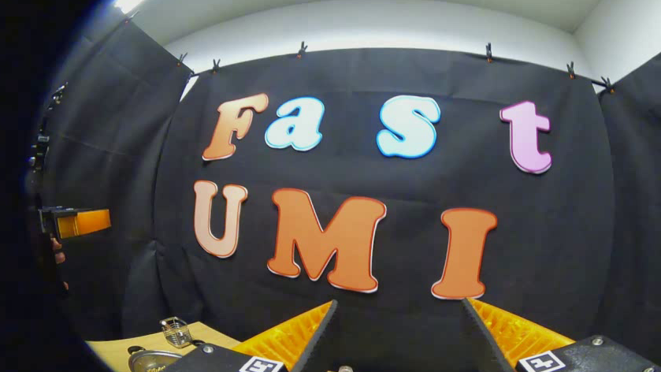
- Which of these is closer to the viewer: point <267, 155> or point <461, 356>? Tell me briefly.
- Point <461, 356> is in front.
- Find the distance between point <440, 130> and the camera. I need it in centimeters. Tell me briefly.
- It's roughly 72 cm from the lens.
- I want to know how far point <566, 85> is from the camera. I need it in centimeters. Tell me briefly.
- It's 58 cm away.
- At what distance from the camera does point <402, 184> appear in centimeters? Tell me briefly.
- 71 cm.
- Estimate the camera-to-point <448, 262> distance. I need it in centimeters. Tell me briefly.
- Roughly 64 cm.
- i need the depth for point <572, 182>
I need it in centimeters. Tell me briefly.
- Around 54 cm.
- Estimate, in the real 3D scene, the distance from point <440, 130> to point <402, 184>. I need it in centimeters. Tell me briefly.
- About 24 cm apart.
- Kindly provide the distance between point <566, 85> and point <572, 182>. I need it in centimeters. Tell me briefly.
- Around 48 cm.
